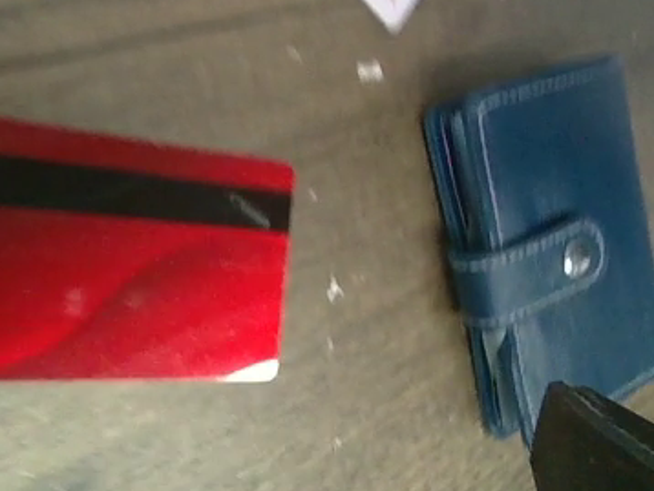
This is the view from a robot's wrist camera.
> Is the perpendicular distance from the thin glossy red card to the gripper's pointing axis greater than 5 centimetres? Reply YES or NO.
NO
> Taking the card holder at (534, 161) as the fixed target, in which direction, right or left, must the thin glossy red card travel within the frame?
right
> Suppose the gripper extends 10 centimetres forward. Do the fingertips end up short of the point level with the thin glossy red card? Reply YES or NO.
NO
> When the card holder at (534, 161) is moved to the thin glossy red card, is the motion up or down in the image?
down
